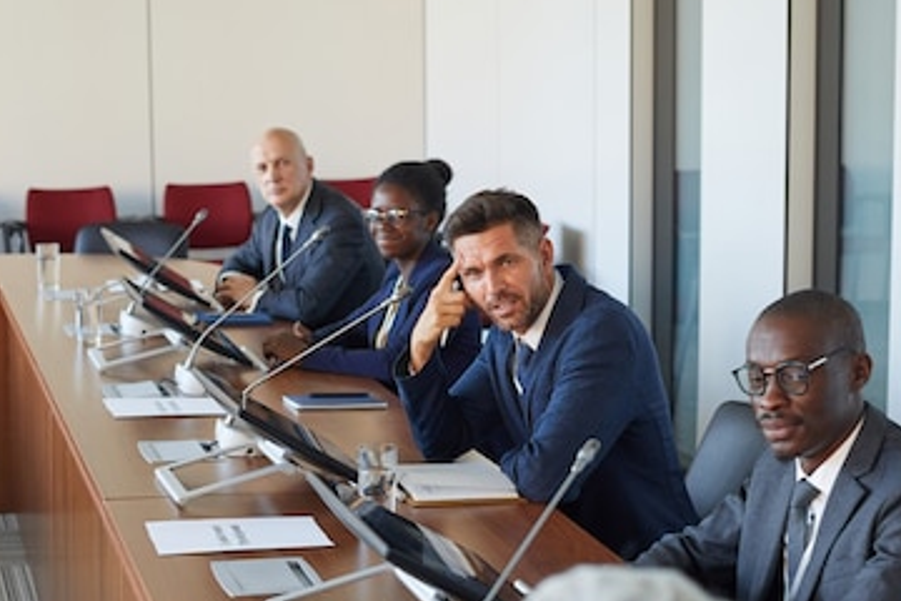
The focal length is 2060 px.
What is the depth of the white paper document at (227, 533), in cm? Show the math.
Edge pixels: (149, 539), (325, 532)
Actual size ~ 31.2 cm
Apparent size = sqrt((325 - 149)**2 + (539 - 532)**2) = 176 px
Depth = focal length * actual size / apparent size = 2060 * 31.2 / 176 = 365.2 cm
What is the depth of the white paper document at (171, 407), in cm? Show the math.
Edge pixels: (105, 409), (219, 405)
Actual size ~ 27.4 cm
Apparent size = sqrt((219 - 105)**2 + (409 - 405)**2) = 114 px
Depth = focal length * actual size / apparent size = 2060 * 27.4 / 114 = 495.1 cm
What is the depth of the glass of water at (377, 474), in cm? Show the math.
Edge pixels: (392, 445), (392, 510)
Actual size ~ 12.2 cm
Apparent size = 510 - 445 = 65 px
Depth = focal length * actual size / apparent size = 2060 * 12.2 / 65 = 386.6 cm
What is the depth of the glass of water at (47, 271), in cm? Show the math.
Edge pixels: (47, 243), (47, 300)
Actual size ~ 20.6 cm
Apparent size = 300 - 243 = 57 px
Depth = focal length * actual size / apparent size = 2060 * 20.6 / 57 = 744.5 cm
